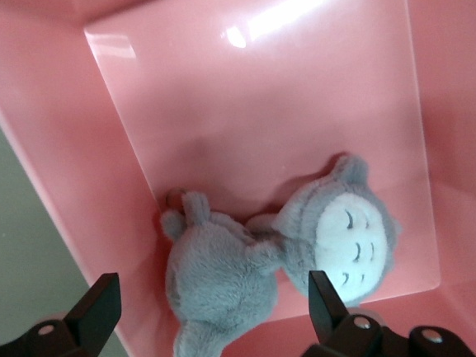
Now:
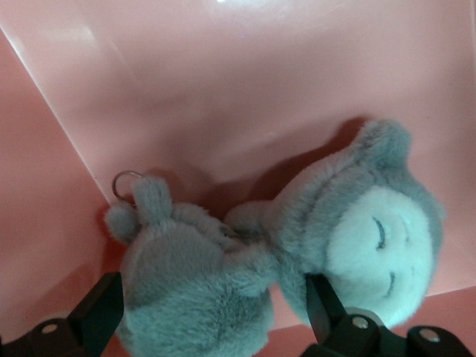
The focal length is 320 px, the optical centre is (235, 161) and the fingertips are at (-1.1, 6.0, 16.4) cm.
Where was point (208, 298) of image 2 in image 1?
[234, 273]
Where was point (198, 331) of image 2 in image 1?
[226, 296]
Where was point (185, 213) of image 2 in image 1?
[218, 218]
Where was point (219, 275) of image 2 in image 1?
[242, 258]
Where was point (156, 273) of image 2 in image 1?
[199, 255]
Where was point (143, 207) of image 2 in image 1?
[190, 211]
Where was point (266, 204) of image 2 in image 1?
[275, 215]
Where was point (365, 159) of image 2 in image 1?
[340, 178]
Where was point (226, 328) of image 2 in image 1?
[245, 296]
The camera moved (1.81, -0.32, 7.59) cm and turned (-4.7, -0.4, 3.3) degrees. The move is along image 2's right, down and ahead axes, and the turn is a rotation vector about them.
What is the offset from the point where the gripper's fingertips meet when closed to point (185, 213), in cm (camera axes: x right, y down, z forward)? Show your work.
Match in image 1: (218, 218)
Lens distortion: small
Without the rotation = (218, 218) rotated by (4.7, 0.4, -3.3) degrees = (223, 192)
Disparity in x = 223 - 185 = 38 px
Pixels from centre = 223 - 235 = -12 px
Depth = (focal length × move right - pixels from centre × move ahead) / disparity = (320 × 1.81 - (-12) × 7.59) / 38 = (579.2 - (-91.08)) / 38 = 670.28 / 38 = 17.6 cm
Right of the camera = (x - centre x) × depth / focal length = (185 - 235) × 17.6 / 320 = -2.8 cm
Down from the camera = (y - centre y) × depth / focal length = (213 - 161) × 17.6 / 320 = 2.9 cm
Offset = (right, down, depth) - fingertips = (-2.8, 2.9, 17.6) - (-1.1, 6.0, 16.4) = (-1.7, -3.1, 1.2) cm
Would the fingertips close on that exact spot? no
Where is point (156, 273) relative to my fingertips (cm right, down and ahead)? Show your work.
Match in image 1: (199, 255)
Lens distortion: small
Without the rotation = (199, 255) rotated by (4.7, 0.4, -3.3) degrees = (207, 229)
Disparity in x = 207 - 156 = 51 px
Pixels from centre = 207 - 235 = -28 px
Depth = (focal length × move right - pixels from centre × move ahead) / disparity = (320 × 1.81 - (-28) × 7.59) / 51 = (579.2 - (-212.52)) / 51 = 791.72 / 51 = 15.5 cm
Right of the camera = (x - centre x) × depth / focal length = (156 - 235) × 15.5 / 320 = -3.8 cm
Down from the camera = (y - centre y) × depth / focal length = (273 - 161) × 15.5 / 320 = 5.4 cm
Offset = (right, down, depth) - fingertips = (-3.8, 5.4, 15.5) - (-1.1, 6.0, 16.4) = (-2.7, -0.6, -0.9) cm
Would the fingertips close on that exact spot? maybe
